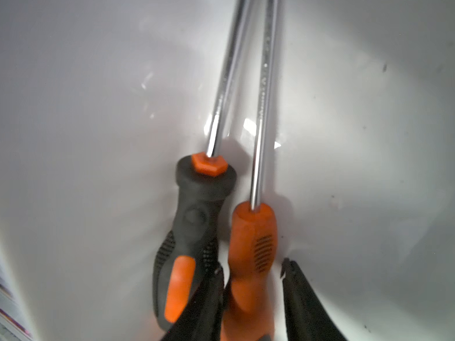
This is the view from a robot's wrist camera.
> In a straight line, is the black-and-orange handle at pixel [196, 223] within 0.069 meters of where the gripper's fingertips are?
[1] Yes [2] No
1
> Looking at this image, would you say the all-orange handle at pixel [253, 250] sits more than 0.0093 meters from the gripper's fingertips in a direct line?
[1] No [2] Yes
2
